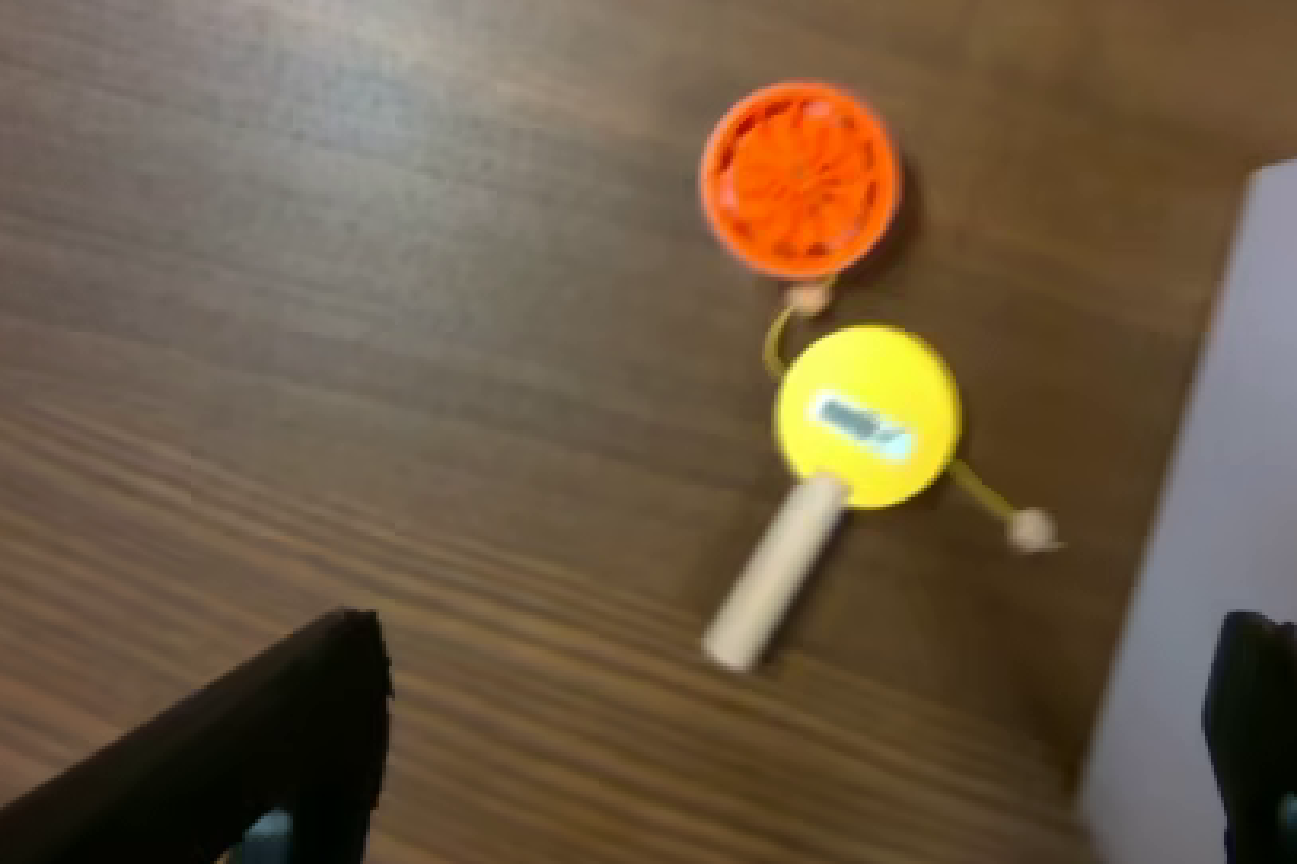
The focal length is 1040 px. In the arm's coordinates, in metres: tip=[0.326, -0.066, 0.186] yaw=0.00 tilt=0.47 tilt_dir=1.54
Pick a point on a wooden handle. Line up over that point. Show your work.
Wooden handle: pixel (798, 530)
Going straight down, the gripper lands at: (793, 428)
Offset right in the picture ≈ 0.002 m
Offset up in the picture ≈ -0.027 m
Picture right, in the arm's axes = (cos(yaw), sin(yaw)) = (cos(0.00), sin(0.00)) = (1.000, 0.000)
Picture up, in the arm's axes = (-sin(yaw), cos(yaw)) = (0.000, 1.000)
Move = offset right · picture right + offset up · picture up = 0.002 · (1.000, 0.000) + (-0.027) · (0.000, 1.000) = (0.002, -0.027) m
Target = tip + move = (0.326, -0.066) + (0.002, -0.027) = (0.328, -0.093) m
Length of the move = √(0.002² + (-0.027)²) = 0.027 m
Lined up already (within 0.02 m)? 0.027 ≥ 0.02, so no
